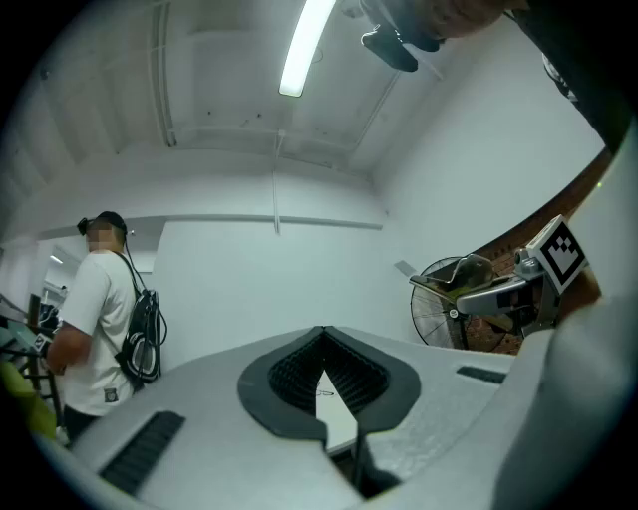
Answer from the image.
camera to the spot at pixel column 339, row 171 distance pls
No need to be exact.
Close to 192cm.
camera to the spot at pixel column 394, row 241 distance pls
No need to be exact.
Close to 162cm.
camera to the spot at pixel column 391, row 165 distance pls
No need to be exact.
Close to 178cm.
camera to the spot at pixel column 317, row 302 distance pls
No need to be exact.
Close to 113cm.
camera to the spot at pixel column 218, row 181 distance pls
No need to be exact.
Close to 125cm.
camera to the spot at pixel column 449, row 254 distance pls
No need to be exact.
Close to 115cm.
